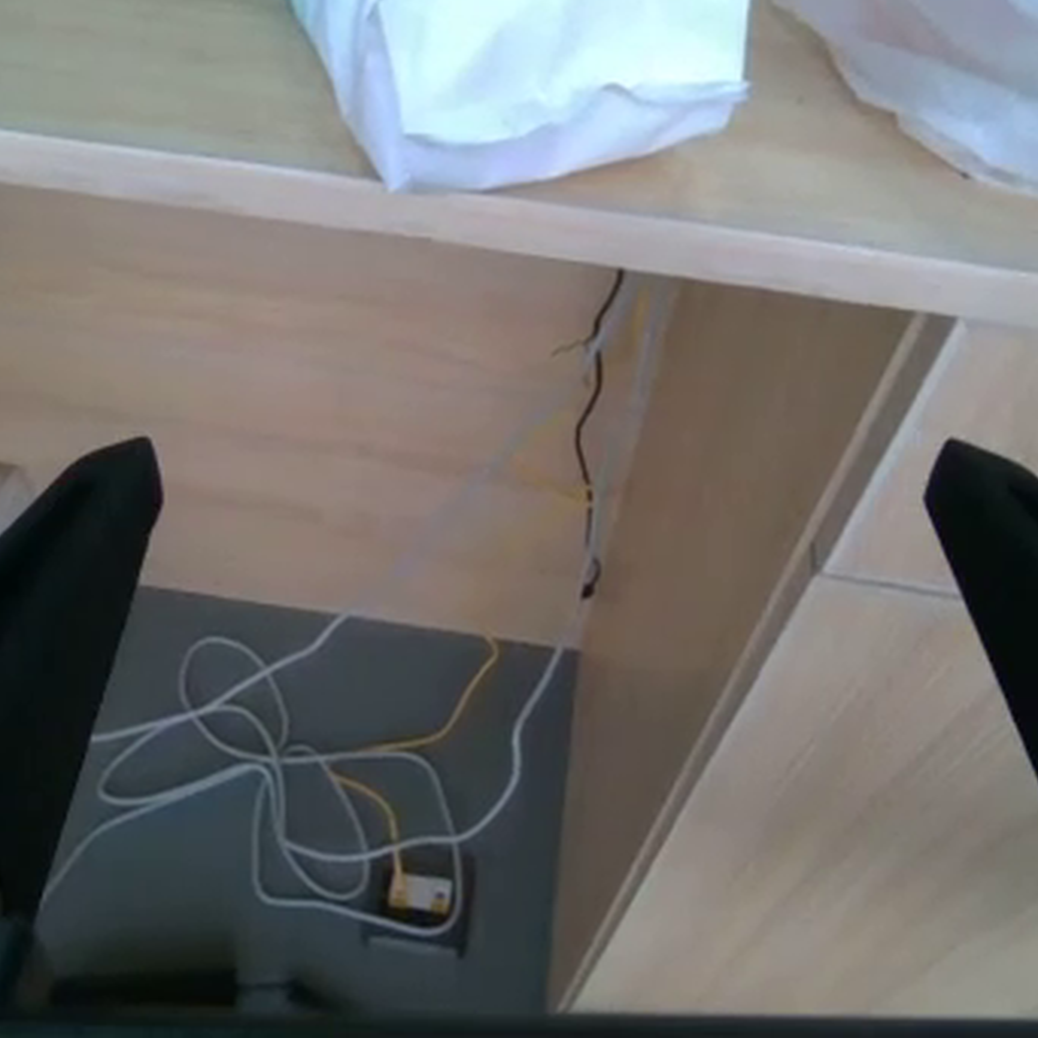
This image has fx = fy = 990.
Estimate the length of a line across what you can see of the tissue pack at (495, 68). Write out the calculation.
Real size ≈ 12.5 cm
Endpoints: (326, 68), (745, 68)
Apparent size = 745 - 326 = 419 px
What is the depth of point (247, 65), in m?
0.348
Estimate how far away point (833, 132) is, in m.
0.326
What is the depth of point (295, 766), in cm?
111.2
